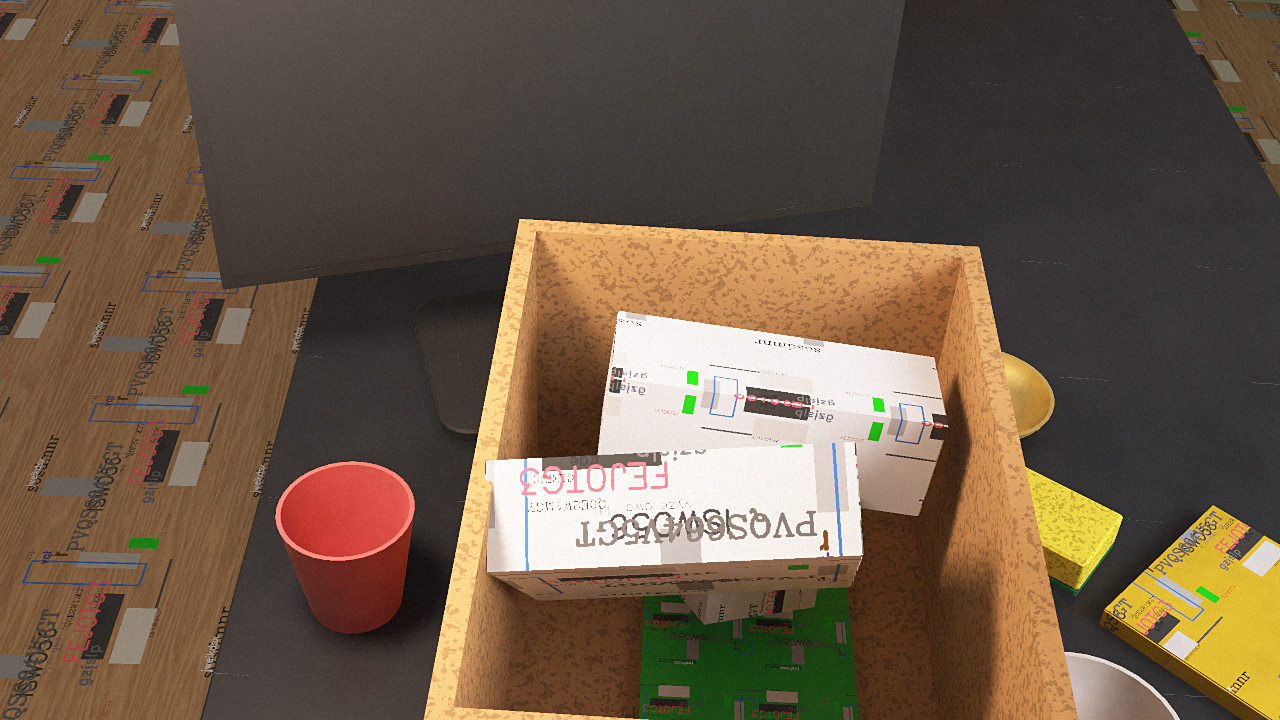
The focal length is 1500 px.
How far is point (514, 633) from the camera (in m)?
0.996
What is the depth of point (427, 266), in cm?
130.4
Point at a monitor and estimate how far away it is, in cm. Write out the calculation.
Location: (517, 133)
Endpoints: (197, 145), (880, 145)
Span in the image = 880 - 197 = 683 px
True span ≈ 50.8 cm
Distance from the camera = focal length · true span / span in the image = 1500 · 50.8 / 683 = 111.6 cm
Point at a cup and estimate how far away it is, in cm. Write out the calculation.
Location: (346, 527)
Endpoints: (326, 465), (389, 619)
Span in the image = √((389 - 326)² + (619 - 465)²) = 166 px
True span ≈ 11.0 cm
Distance from the camera = focal length · true span / span in the image = 1500 · 11.0 / 166 = 99.4 cm
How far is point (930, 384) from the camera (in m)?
0.927
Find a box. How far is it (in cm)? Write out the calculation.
Location: (775, 400)
Endpoints: (605, 389), (943, 439)
Span in the image = √((943 - 605)² + (439 - 389)²) = 342 px
True span ≈ 20.4 cm
Distance from the camera = focal length · true span / span in the image = 1500 · 20.4 / 342 = 89.5 cm
